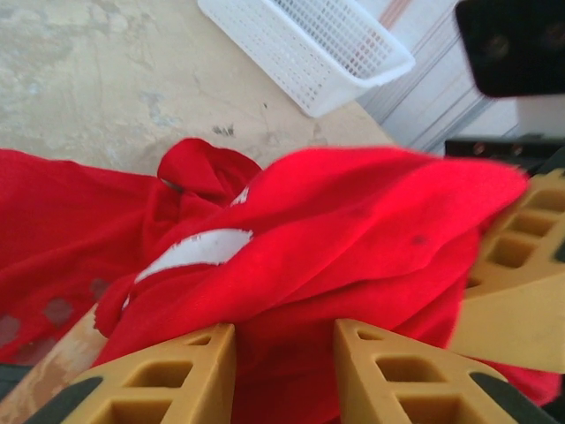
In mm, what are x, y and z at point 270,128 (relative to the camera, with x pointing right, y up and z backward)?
(-12, 111, -473)

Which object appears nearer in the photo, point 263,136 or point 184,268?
point 184,268

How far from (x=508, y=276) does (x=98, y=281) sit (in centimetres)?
26.0

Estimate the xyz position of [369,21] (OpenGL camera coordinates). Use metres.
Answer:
(0.163, 0.338, -0.614)

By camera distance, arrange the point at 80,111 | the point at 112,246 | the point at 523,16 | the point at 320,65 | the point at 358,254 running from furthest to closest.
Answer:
the point at 320,65
the point at 80,111
the point at 112,246
the point at 523,16
the point at 358,254

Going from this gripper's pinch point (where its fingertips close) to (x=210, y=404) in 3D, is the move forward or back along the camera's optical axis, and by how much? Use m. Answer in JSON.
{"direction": "back", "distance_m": 0.028}

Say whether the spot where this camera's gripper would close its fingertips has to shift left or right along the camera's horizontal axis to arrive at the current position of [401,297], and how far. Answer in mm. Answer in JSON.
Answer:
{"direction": "right", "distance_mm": 30}

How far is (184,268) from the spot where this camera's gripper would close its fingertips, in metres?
0.033

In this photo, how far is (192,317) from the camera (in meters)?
0.080

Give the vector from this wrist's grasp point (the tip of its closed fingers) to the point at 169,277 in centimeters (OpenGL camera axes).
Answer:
(-3.2, 1.5, -0.4)

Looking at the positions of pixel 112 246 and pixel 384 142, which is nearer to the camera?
pixel 112 246

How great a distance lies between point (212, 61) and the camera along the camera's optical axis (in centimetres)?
49.7

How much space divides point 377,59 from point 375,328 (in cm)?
64.5

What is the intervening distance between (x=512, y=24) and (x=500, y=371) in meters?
0.112

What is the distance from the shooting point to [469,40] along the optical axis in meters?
0.126

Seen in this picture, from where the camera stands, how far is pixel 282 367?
0.092 m

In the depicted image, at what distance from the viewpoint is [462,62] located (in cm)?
57.5

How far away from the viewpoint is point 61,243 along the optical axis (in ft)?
0.847

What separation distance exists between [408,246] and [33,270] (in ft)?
0.833

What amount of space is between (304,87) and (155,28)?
0.732 ft

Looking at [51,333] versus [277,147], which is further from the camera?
[277,147]

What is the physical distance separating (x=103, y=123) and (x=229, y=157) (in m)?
0.131

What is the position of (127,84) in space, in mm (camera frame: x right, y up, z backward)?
(-175, 145, -395)

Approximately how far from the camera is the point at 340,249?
8.1cm

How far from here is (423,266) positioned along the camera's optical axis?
87 mm

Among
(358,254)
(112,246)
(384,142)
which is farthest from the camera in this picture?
(384,142)

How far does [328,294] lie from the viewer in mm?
87
